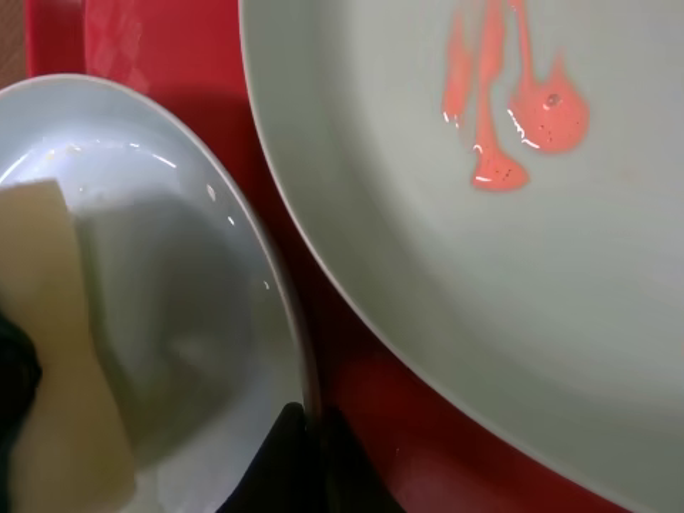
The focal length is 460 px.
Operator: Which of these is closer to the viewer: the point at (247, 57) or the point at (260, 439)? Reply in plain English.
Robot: The point at (247, 57) is closer to the camera.
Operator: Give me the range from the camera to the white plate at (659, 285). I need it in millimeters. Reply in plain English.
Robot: The camera is 76 mm from the white plate at (659, 285).
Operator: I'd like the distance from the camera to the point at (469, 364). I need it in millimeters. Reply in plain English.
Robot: About 81 mm.
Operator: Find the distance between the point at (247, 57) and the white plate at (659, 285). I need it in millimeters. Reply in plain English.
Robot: Around 85 mm, point to point.
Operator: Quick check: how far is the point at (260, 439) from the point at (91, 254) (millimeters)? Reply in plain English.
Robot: Approximately 77 mm.
